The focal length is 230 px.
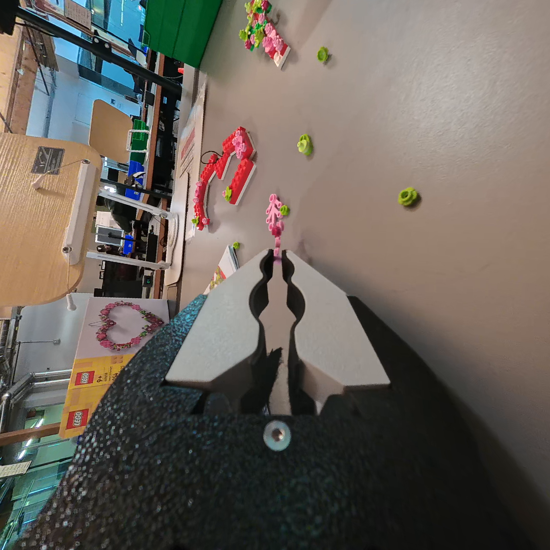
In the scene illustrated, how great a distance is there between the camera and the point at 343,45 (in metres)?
0.14

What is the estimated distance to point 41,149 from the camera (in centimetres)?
43.8

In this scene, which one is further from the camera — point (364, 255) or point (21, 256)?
point (21, 256)

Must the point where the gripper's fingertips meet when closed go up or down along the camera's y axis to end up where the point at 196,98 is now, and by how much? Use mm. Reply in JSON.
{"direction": "up", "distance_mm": 337}

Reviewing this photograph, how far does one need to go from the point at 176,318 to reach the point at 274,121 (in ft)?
0.65

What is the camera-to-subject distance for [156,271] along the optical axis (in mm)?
1538

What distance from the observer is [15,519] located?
4313mm

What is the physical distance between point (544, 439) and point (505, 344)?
2.5cm

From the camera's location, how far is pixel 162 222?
1.59 m

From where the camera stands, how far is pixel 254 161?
230 mm

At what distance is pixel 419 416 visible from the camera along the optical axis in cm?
5.7

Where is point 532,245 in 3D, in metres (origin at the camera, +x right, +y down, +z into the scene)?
(0.078, -0.009, 0.070)

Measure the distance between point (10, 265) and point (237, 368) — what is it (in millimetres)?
470

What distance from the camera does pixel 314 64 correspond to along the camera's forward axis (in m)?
0.17

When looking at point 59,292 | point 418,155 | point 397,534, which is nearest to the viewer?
point 397,534

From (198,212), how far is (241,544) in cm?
33.8

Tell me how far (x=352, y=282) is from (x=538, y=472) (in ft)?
0.28

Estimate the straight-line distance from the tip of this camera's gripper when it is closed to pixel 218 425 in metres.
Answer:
0.11

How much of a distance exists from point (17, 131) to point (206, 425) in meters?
8.07

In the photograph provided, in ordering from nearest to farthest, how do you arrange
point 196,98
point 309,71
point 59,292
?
point 309,71 < point 59,292 < point 196,98

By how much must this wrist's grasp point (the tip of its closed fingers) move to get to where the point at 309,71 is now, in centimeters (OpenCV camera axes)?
(2.5, -13.5, 1.8)

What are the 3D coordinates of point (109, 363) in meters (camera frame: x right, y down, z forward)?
(-0.260, 0.139, 0.363)

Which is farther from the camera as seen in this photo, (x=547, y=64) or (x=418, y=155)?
(x=418, y=155)

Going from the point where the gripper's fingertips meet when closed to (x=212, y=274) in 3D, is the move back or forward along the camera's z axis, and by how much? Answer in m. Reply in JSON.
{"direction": "forward", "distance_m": 0.147}

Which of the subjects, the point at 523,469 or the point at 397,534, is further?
the point at 523,469

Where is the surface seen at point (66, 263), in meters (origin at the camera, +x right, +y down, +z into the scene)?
(-0.329, -0.019, 0.363)

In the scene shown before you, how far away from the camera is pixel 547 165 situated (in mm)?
69
